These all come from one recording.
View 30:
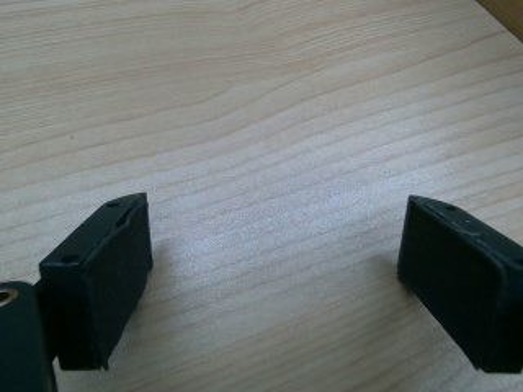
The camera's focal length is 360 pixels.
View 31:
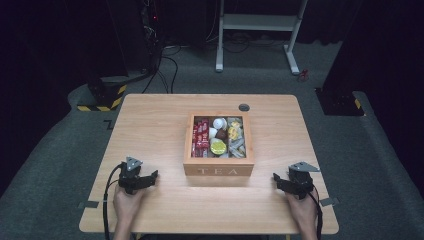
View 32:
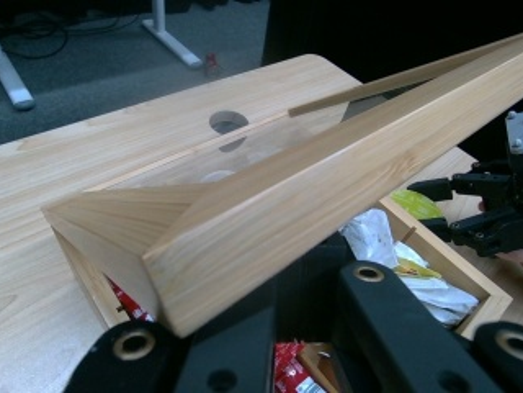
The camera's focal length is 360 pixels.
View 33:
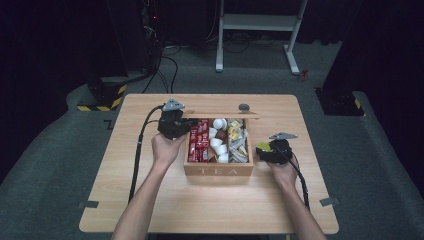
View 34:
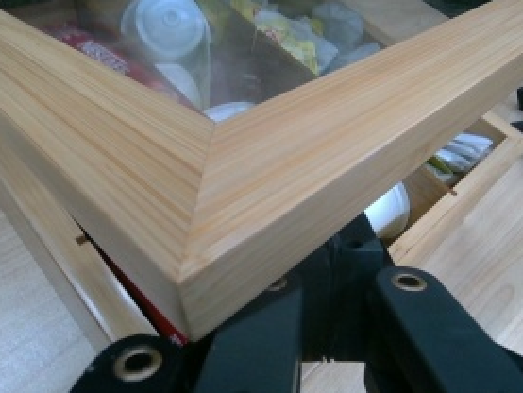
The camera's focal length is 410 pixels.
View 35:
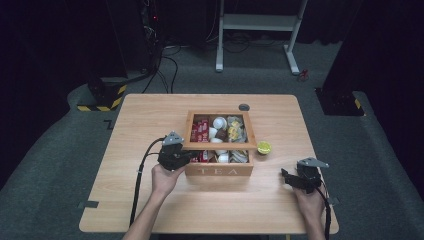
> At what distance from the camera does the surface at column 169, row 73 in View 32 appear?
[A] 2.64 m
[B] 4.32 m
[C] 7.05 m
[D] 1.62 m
D
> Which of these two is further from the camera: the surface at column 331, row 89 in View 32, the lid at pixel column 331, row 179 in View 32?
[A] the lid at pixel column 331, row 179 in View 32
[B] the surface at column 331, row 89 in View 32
B
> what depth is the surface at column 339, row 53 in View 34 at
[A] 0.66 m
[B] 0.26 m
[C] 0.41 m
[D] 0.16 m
B
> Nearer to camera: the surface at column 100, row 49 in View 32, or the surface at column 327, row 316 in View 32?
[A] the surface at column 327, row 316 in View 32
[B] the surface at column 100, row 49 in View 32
A
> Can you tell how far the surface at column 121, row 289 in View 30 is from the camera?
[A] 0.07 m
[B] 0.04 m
A
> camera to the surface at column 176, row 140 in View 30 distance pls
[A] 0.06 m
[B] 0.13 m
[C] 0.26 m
B
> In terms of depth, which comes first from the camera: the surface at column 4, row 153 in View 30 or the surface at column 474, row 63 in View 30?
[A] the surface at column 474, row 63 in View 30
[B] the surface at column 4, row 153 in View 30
B
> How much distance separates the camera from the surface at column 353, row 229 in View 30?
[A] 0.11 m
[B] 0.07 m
A
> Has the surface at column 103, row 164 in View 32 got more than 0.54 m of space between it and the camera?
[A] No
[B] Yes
A
